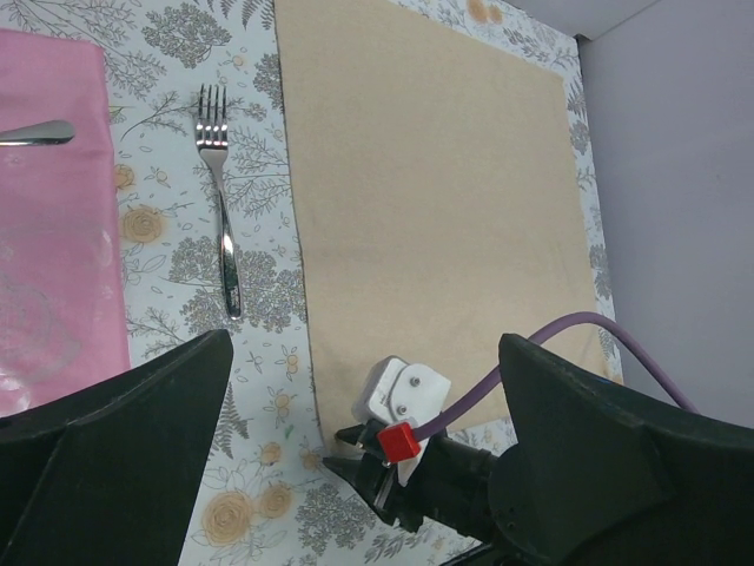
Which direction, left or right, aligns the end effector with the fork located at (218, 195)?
Going by the photo, left.

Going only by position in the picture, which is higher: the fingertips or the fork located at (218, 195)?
In the picture, the fork located at (218, 195) appears higher than the fingertips.

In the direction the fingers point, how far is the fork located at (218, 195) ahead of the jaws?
About 226 mm.

